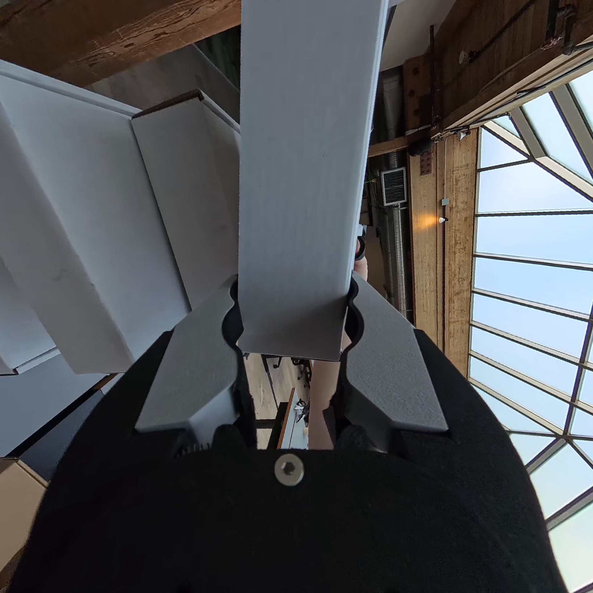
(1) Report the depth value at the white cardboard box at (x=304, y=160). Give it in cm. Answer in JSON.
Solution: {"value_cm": 9.4}
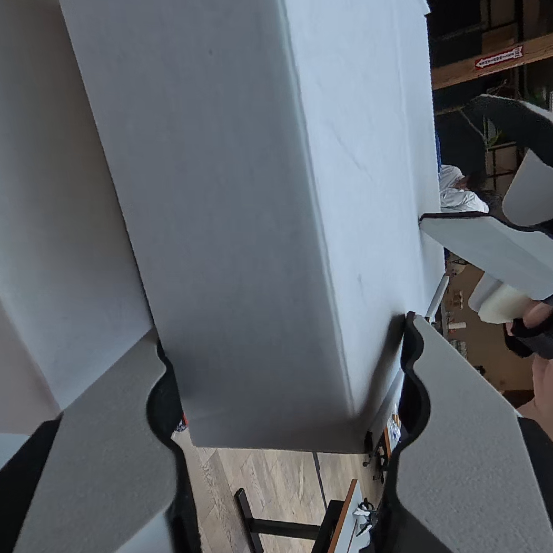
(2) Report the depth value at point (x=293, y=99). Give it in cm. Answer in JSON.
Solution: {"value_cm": 8.7}
